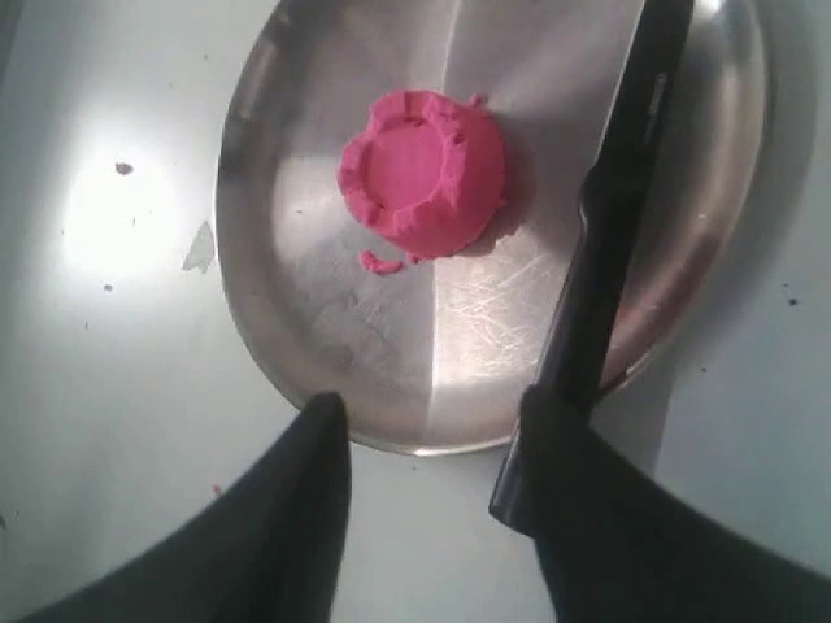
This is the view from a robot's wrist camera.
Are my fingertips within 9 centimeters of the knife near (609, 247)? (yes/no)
no
